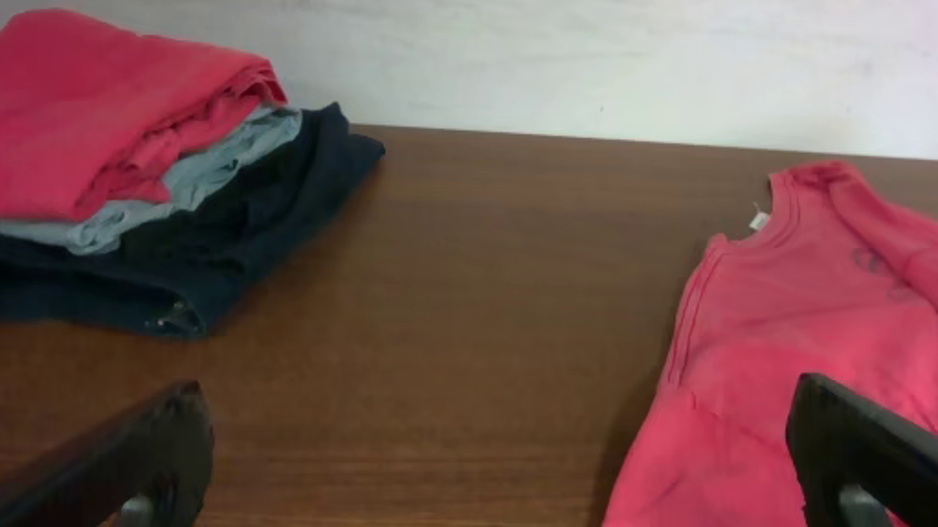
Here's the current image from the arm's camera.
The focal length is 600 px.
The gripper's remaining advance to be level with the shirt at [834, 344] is 0.220 m.
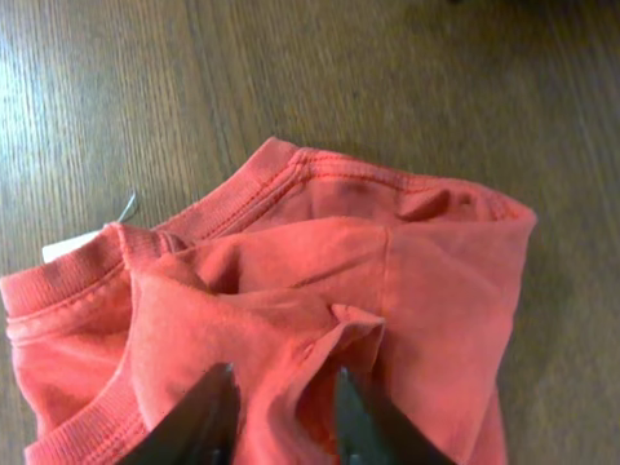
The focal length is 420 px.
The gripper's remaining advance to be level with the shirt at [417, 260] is 0.041 m.
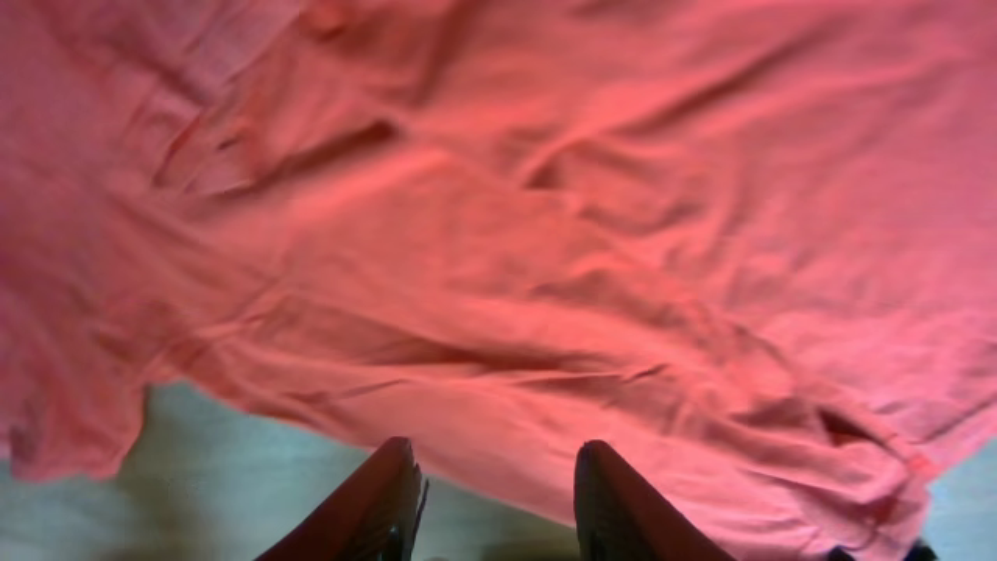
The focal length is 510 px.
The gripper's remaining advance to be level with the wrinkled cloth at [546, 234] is 0.150 m.
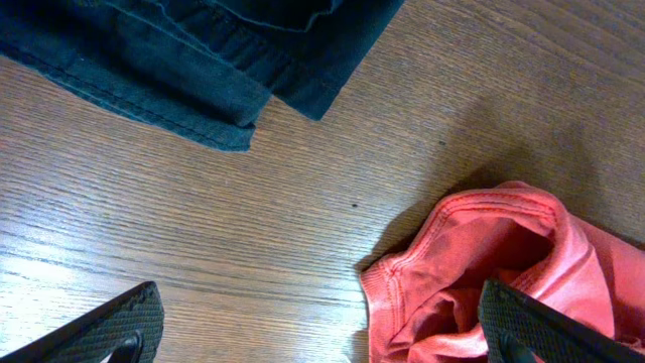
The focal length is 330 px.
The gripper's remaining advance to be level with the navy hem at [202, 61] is 0.035 m.
